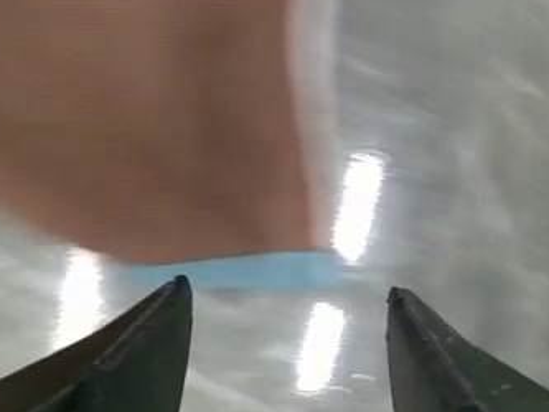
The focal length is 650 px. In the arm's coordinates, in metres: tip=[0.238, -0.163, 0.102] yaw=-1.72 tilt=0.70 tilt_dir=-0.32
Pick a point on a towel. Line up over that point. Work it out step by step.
Towel: pixel (73, 17)
Going straight down, the gripper lands at: (265, 222)
Offset right in the picture ≈ -0.064 m
Offset up in the picture ≈ 0.072 m
Picture right, in the arm's axes = (cos(yaw), sin(yaw)) = (cos(-1.72), sin(-1.72)) = (-0.149, -0.989)
Picture up, in the arm's axes = (-sin(yaw), cos(yaw)) = (0.989, -0.149)
Move = offset right × picture right + offset up × picture up = -0.064 × (-0.149, -0.989) + 0.072 × (0.989, -0.149) = (0.081, 0.053) m
Goal = tip + move = (0.238, -0.163) + (0.081, 0.053) = (0.319, -0.110) m
Distance to move = √(0.081² + 0.053²) = 0.097 m
Already lined up (within 0.02 m)? 0.097 ≥ 0.02, so no
